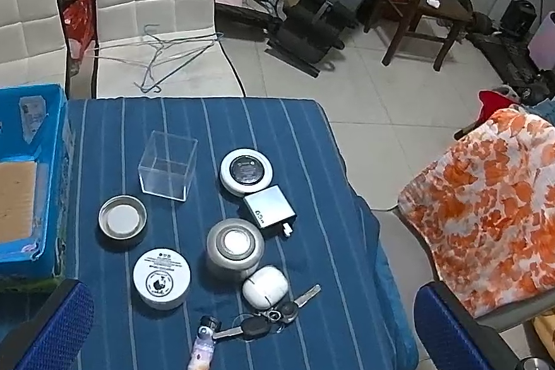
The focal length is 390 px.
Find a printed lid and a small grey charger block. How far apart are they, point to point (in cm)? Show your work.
Printed lid: pixel (161, 276), depth ≈ 43.8 cm
Small grey charger block: pixel (269, 211), depth ≈ 52.0 cm
Gap in the image plane ≈ 14.8 cm
Depth gap = 52.0 - 43.8 = 8.2 cm
Distance = √(gap in the image plane² + depth gap²) = √(14.8² + 8.2²) = 16.9 cm
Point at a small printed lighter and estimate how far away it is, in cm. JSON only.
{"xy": [201, 355], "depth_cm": 41.1}
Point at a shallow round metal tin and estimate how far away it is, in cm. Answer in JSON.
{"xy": [122, 220], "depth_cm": 48.5}
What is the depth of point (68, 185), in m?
0.494
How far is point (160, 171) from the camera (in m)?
0.547
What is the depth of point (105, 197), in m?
0.520
